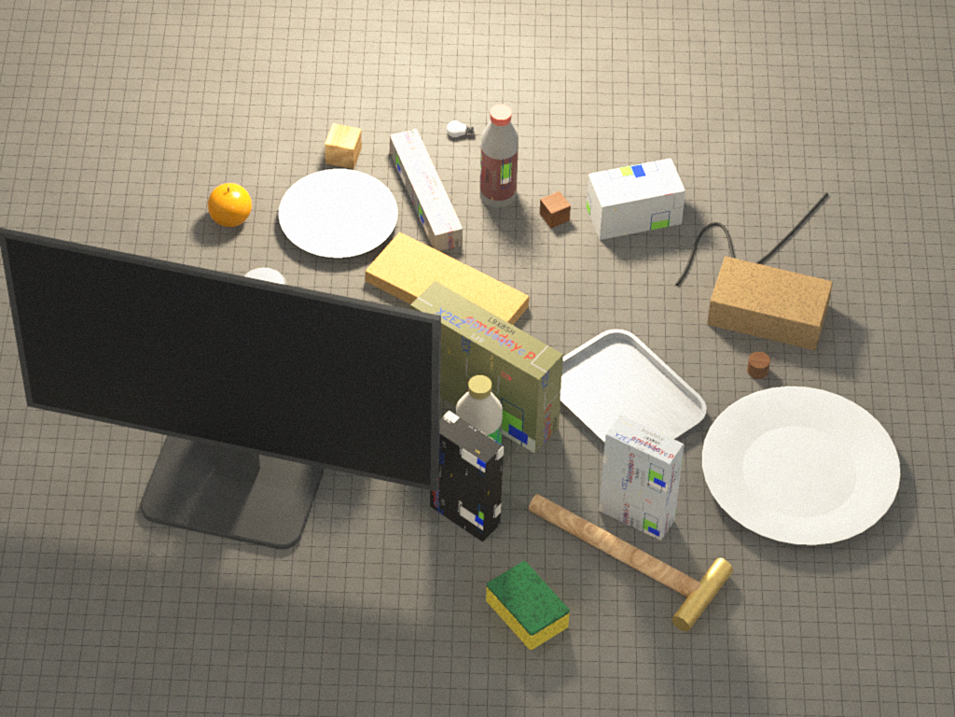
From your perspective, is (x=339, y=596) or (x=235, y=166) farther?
(x=235, y=166)

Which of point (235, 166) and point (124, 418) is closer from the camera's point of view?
point (124, 418)

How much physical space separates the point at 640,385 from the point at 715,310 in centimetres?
15.7

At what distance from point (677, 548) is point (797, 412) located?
0.928ft

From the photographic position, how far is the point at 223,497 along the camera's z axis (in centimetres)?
371.3

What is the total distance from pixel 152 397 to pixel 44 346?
6.02 inches

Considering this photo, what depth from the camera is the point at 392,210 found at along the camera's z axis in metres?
4.03

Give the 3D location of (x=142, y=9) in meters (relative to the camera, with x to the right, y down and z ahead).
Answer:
(-0.516, -0.536, 4.309)

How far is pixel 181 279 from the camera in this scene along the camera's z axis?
3421 millimetres

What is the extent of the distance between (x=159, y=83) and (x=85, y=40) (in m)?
0.15

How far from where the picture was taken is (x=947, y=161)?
4.14 m

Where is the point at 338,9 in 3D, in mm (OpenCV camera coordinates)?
(-215, -537, 4318)

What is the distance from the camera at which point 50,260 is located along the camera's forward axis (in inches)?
136.00

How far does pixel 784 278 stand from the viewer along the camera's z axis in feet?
12.86

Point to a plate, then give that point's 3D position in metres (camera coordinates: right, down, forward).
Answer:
(338, 213), at (-0.201, -0.210, 4.046)

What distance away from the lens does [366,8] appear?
170.11 inches

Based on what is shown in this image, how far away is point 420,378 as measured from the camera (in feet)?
11.34

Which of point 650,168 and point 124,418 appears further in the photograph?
point 650,168
